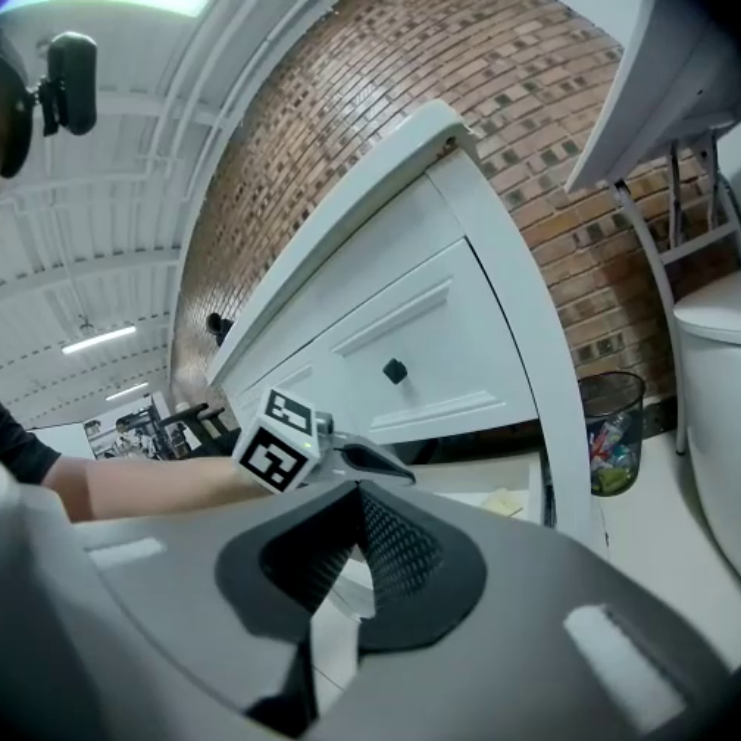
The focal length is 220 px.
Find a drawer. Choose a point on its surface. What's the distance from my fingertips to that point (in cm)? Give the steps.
Where the fingertips would meet: at (343, 478), depth ≈ 10.7 cm
Drawer: at (438, 319), depth ≈ 25.4 cm
Ahead = object depth - fingertip depth = 25.4 - 10.7 = 14.7 cm
Right of the fingertips ≈ 10.5 cm
Down from the fingertips ≈ -11.8 cm
Total distance = sqrt(ahead^2 + right^2 + down^2) = sqrt(14.7^2 + 10.5^2 + (-11.8)^2) = 21.6 cm
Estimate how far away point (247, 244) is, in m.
1.231
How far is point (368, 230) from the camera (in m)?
0.270
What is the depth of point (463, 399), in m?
0.265
